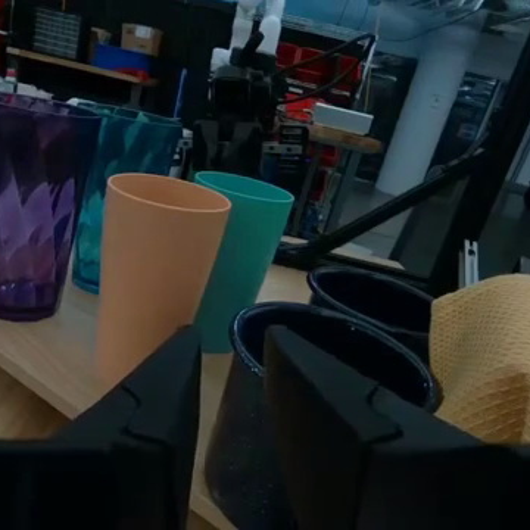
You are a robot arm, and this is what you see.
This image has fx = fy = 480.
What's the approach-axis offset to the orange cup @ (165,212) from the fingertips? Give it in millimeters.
158 millimeters.
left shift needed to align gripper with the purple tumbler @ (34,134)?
Yes.
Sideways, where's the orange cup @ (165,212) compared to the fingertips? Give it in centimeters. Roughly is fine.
3 centimeters left.
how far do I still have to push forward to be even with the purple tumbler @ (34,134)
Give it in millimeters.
222 millimeters.
